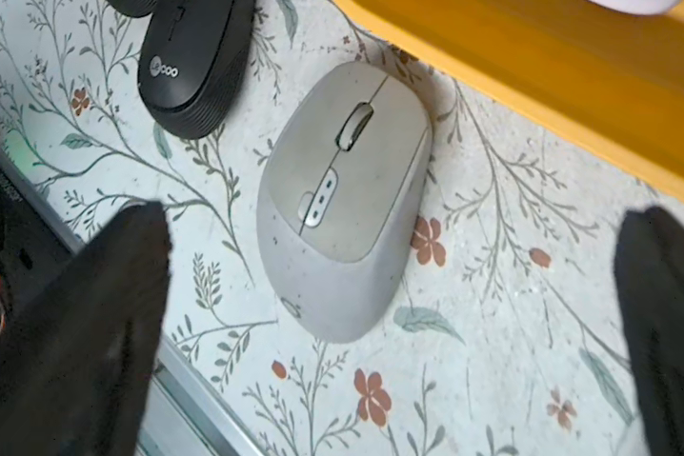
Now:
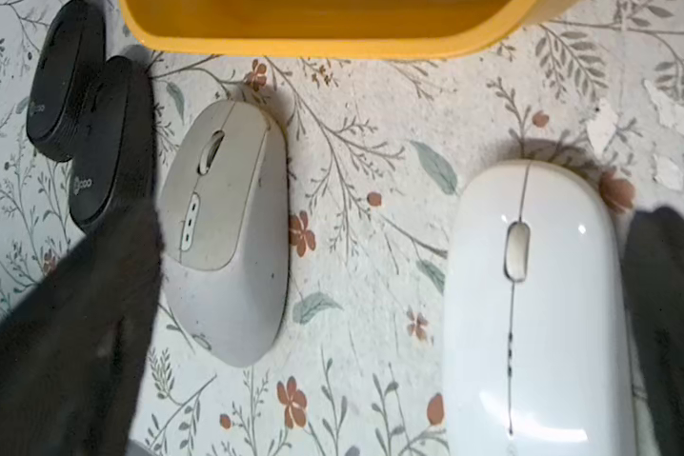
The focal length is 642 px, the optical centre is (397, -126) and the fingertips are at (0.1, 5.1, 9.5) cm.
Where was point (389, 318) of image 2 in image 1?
[525, 384]
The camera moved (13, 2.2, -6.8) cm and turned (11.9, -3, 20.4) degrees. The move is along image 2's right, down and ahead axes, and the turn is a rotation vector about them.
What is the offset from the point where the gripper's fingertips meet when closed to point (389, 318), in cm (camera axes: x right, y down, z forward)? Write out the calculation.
In image 1: (525, 384)
Lens distortion: small
With the camera's turn undone = (525, 384) rotated by (-11.9, 3, -20.4) degrees = (830, 551)
Parallax in x = 830 - 389 = 441 px
Pixels from centre = 830 - 397 = 433 px
Depth = (focal length * move right - pixels from centre * move ahead) / parallax = (642 * 13 - 433 * (-6.8)) / 441 = (8346 - (-2944.4)) / 441 = 11290.4 / 441 = 25.6 cm
Right of the camera ~ -0.3 cm
Down from the camera ~ 16.6 cm
Offset = (right, down, depth) - fingertips = (-0.3, 16.6, 25.6) - (0.1, 5.1, 9.5) = (-0.4, 11.5, 16.1) cm
Would closing now pinch that exact spot? no
